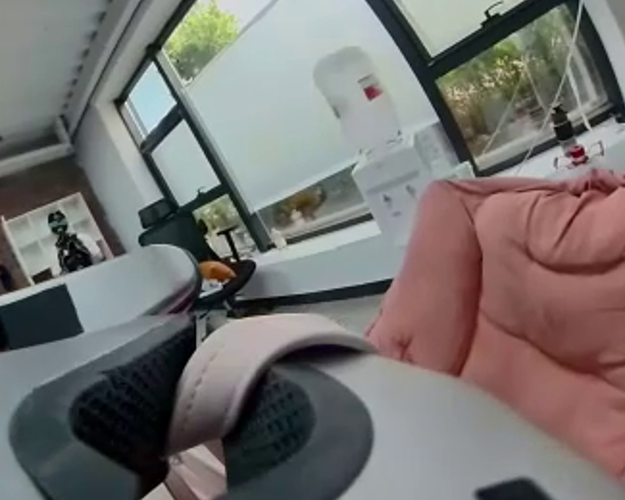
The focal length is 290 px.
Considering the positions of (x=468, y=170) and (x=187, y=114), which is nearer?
(x=468, y=170)

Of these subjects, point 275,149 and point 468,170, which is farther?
point 275,149

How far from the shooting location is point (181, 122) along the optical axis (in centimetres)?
225.1

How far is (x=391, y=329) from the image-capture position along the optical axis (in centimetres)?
61.0

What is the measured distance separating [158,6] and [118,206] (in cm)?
226.8

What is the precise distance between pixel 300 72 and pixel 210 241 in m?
1.61

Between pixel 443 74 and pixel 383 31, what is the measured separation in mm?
413

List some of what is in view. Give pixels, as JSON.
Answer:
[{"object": "pale backpack strap", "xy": [245, 374]}]

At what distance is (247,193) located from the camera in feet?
8.06

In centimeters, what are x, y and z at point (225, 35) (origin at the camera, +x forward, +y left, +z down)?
(173.3, 54.9, -159.6)

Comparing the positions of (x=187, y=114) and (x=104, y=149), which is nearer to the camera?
(x=187, y=114)

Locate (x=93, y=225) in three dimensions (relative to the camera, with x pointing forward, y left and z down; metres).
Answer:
(2.804, 2.554, -0.170)

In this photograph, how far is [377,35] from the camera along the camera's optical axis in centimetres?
147.4

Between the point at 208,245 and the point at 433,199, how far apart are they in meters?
1.99

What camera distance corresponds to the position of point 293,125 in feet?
6.50

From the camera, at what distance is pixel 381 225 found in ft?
4.68

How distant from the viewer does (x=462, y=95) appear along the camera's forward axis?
152.0 cm

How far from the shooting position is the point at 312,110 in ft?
6.15
